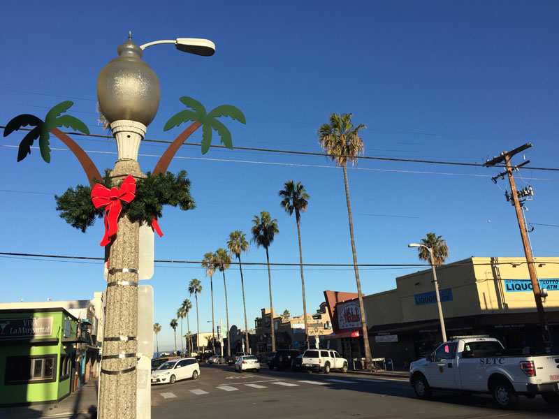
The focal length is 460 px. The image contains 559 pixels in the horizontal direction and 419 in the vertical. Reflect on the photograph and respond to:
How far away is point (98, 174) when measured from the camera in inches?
192

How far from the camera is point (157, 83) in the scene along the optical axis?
4969 mm

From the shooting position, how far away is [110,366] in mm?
4062

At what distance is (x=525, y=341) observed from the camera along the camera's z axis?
96.4ft

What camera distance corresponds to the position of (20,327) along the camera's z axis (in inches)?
887

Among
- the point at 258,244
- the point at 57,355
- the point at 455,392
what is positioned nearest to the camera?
the point at 455,392

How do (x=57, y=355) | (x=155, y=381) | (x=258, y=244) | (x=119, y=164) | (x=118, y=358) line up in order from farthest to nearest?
(x=258, y=244) > (x=155, y=381) > (x=57, y=355) > (x=119, y=164) > (x=118, y=358)

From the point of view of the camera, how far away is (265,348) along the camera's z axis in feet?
250

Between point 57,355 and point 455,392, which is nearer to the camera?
point 455,392

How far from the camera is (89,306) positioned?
40.6 metres

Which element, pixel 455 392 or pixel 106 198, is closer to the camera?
pixel 106 198

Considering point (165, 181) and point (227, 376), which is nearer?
point (165, 181)

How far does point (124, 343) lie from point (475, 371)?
1220 cm

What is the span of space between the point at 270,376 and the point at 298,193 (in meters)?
21.9

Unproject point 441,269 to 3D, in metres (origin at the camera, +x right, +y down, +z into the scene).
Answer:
(11.20, 4.17, 31.72)

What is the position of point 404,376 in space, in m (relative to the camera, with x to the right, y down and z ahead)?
(7.41, 9.90, 27.34)

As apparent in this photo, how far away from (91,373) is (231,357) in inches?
933

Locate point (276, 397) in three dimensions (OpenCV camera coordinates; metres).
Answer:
(-0.13, 7.59, 18.62)

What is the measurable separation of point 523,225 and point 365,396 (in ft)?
45.8

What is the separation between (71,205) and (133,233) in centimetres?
91

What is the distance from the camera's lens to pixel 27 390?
22.0m

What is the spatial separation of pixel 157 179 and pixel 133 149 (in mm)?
421

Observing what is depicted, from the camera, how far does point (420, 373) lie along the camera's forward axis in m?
15.8
